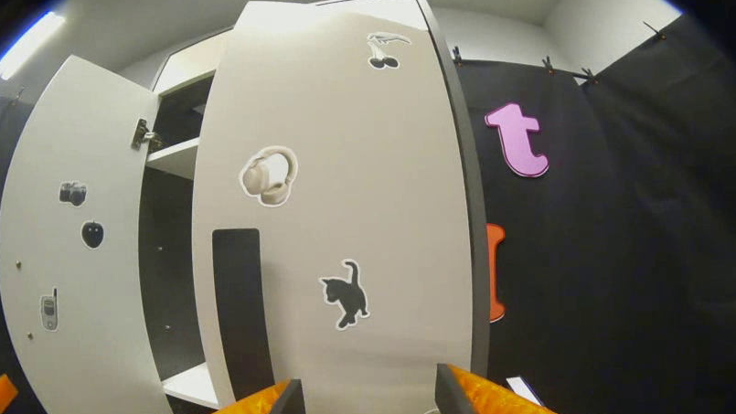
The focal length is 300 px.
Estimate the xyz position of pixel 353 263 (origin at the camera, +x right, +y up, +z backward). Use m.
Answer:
(-0.014, -0.063, -0.283)

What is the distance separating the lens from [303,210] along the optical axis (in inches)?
11.41

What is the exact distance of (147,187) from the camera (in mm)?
419

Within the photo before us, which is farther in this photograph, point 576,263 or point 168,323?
point 576,263

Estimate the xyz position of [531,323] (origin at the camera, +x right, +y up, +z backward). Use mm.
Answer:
(496, -373, -706)

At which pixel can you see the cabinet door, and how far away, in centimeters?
(341, 236), 28.8 centimeters

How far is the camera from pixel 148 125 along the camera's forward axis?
40.6 cm

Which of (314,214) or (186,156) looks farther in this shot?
(186,156)

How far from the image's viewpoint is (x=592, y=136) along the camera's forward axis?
81.8 centimetres

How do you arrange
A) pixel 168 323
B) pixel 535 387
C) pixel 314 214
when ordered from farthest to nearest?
pixel 535 387 → pixel 168 323 → pixel 314 214

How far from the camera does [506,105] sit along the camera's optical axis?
894 millimetres

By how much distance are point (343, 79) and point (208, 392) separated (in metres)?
0.590

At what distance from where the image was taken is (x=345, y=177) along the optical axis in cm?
30.0

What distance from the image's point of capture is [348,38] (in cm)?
34.0

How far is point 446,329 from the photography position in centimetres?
27.6

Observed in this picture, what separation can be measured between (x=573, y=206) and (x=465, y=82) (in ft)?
1.987

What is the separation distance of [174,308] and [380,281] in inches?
17.51

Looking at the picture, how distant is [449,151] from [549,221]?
657 millimetres
